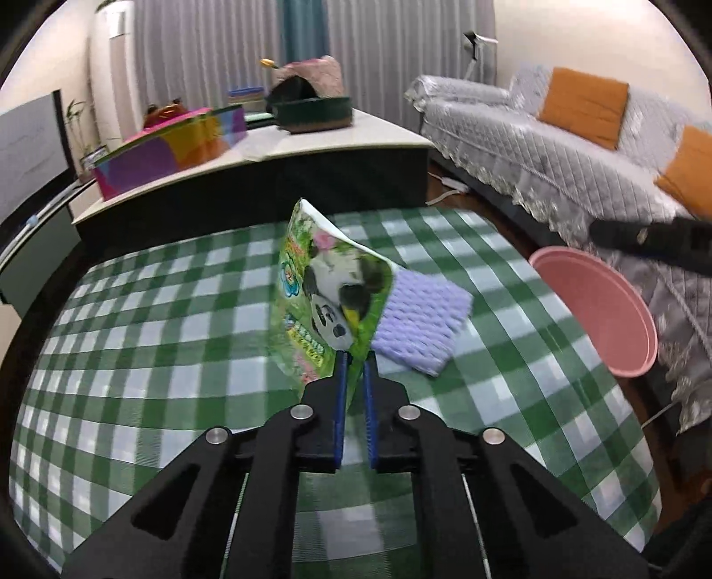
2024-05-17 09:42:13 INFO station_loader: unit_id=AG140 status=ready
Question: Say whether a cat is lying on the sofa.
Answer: No, there is no cat on the sofa.

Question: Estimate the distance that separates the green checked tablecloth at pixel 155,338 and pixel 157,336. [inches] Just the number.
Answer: 0.1

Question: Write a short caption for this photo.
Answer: A black gripper holds a colourful panda-printed packet above a table with a green and white checked cloth.

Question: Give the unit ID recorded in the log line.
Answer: The unit ID in the log line is AG140.

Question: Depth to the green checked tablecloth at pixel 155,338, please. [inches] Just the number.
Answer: 8.5

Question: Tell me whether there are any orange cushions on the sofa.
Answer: Yes, there are.

